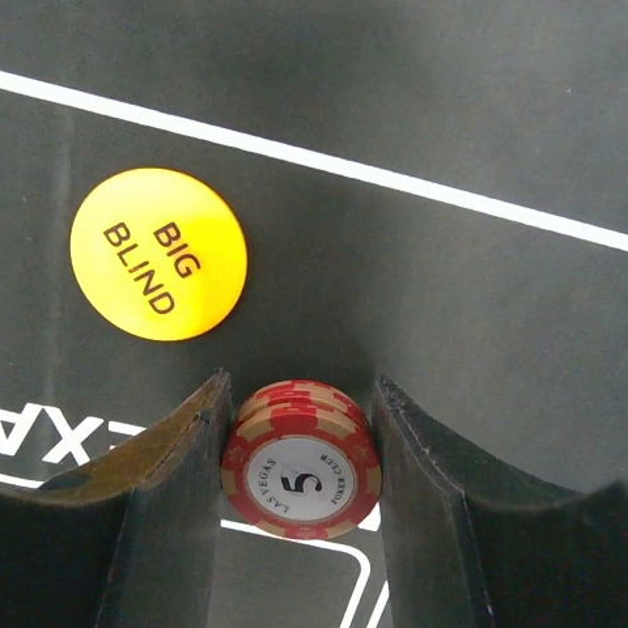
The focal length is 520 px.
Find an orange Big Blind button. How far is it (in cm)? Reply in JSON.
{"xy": [157, 254], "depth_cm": 14.2}
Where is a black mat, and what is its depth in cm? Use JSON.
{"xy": [517, 342], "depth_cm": 15.4}
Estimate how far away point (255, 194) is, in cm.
13.9
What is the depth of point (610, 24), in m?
0.12
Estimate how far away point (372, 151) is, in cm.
13.5
